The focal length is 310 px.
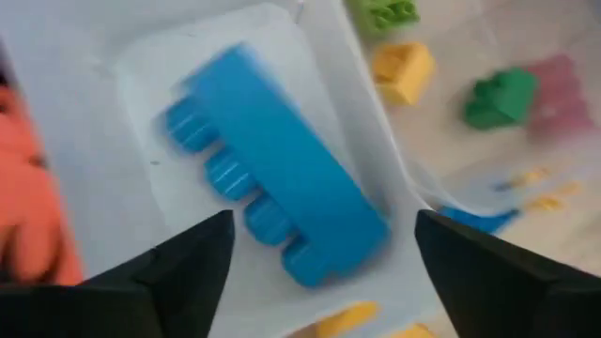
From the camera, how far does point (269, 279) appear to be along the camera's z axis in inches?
7.37

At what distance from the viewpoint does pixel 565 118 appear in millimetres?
227

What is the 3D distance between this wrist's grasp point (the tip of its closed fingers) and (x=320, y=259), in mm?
57

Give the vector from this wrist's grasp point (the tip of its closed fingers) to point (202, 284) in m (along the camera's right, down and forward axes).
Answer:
(-0.036, 0.010, -0.031)

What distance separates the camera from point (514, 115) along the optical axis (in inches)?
7.15

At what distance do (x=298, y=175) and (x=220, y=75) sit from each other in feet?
0.212

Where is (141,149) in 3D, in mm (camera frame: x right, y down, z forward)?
(-93, -13, 175)

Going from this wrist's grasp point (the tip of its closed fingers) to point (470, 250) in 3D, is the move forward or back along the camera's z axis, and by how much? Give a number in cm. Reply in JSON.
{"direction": "back", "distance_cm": 3.2}

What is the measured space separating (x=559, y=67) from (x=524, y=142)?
6.7cm

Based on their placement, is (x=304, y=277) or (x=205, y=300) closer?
(x=205, y=300)

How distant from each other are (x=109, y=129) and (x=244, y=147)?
0.237 feet

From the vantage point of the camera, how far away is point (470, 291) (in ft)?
0.259

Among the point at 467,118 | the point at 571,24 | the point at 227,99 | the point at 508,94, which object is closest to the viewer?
the point at 227,99

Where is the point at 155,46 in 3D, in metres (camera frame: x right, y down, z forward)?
(-0.089, -0.076, 0.183)

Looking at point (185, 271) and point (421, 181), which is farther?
point (421, 181)

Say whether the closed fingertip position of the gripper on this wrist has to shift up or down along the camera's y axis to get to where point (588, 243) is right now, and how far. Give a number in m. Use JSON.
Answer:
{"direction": "down", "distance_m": 0.034}

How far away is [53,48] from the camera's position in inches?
5.04

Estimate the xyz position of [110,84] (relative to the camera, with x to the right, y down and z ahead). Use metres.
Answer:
(-0.106, -0.048, 0.166)

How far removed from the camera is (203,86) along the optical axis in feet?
0.503

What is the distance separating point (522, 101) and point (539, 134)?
6.0cm

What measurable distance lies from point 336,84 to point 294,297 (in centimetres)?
13.3

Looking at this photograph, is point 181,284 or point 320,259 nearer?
point 181,284

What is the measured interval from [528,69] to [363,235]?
185 mm

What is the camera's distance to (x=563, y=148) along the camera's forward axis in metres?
0.225

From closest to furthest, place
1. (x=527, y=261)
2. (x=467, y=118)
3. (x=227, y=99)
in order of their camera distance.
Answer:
(x=527, y=261) → (x=227, y=99) → (x=467, y=118)

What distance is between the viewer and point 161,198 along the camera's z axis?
0.585ft

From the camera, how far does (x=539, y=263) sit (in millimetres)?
67
